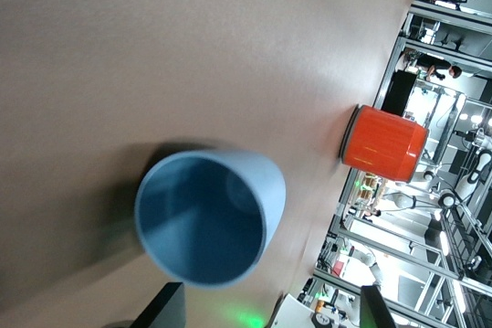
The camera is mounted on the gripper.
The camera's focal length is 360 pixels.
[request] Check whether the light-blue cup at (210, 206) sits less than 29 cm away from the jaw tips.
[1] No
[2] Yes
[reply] [2]
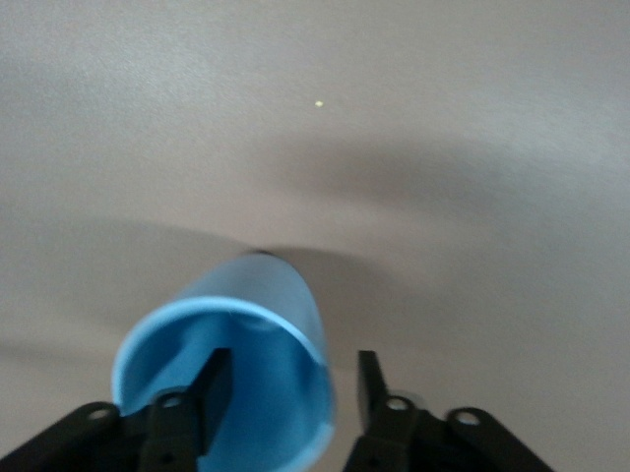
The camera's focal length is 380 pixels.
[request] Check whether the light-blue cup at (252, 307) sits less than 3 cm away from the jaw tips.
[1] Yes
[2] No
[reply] [2]
